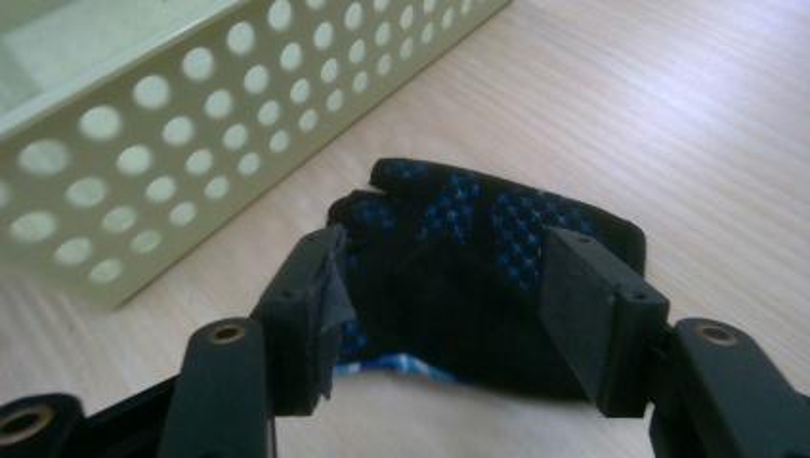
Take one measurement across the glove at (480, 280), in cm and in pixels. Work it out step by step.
Physical size ≈ 7.6 cm
Edge pixels: (468, 382), (493, 178)
Size in pixels = √((493 - 468)² + (382 - 178)²) = 206 px
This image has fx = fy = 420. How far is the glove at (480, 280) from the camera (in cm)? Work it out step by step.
Distance from the camera = focal length × physical size / size in pixels = 420 × 7.6 / 206 = 15.5 cm
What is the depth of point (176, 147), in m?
0.129
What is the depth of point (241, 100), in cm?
13.7
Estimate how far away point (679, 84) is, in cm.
20.4
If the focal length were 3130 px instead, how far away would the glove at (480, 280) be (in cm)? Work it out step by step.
Distance from the camera = focal length × physical size / size in pixels = 3130 × 7.6 / 206 = 115.5 cm
